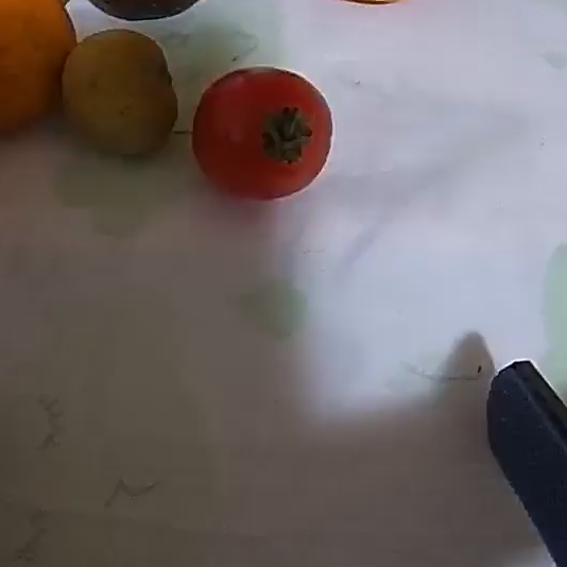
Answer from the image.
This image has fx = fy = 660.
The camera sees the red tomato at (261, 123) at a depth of 12.3 centimetres.
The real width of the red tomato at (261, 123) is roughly 2.8 centimetres.
